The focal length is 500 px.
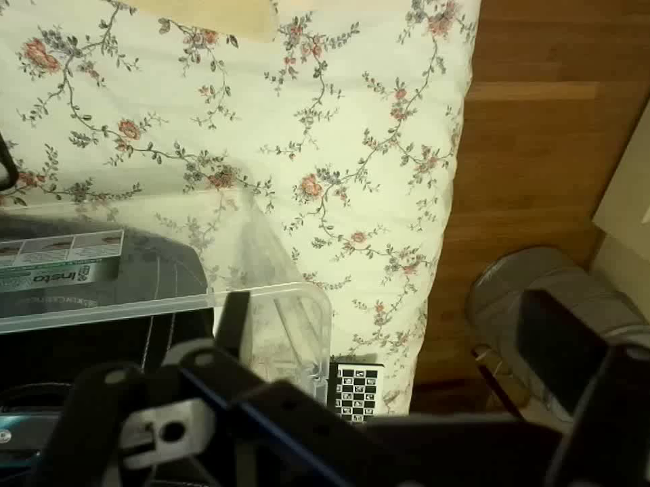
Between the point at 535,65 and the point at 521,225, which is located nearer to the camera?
the point at 535,65

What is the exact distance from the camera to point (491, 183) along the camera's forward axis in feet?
6.083

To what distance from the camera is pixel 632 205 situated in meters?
1.902

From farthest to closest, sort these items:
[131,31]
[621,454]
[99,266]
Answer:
[131,31] → [99,266] → [621,454]

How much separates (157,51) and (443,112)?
0.365 meters

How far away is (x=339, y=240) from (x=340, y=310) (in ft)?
0.447

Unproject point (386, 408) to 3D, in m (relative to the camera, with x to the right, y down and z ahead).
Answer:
(0.118, 0.319, 0.967)

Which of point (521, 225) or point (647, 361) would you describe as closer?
point (647, 361)

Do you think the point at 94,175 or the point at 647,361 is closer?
the point at 647,361

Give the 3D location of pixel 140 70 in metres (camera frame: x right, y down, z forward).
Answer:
(-0.203, -0.191, 0.535)

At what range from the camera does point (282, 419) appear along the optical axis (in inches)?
3.45

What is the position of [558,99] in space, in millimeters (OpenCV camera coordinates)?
(784, -485, 1729)

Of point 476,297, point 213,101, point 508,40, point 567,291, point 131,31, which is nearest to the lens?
point 131,31

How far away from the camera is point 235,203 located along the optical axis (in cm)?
65.8

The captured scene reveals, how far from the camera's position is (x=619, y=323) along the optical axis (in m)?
1.746

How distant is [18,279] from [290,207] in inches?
13.71

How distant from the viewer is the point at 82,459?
0.268ft

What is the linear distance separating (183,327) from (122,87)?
28.1 centimetres

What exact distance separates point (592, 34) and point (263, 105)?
1461mm

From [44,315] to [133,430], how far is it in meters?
0.344

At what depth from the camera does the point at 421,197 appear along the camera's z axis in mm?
731

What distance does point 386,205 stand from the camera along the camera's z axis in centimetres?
72.3

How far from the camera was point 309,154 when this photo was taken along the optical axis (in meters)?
0.649
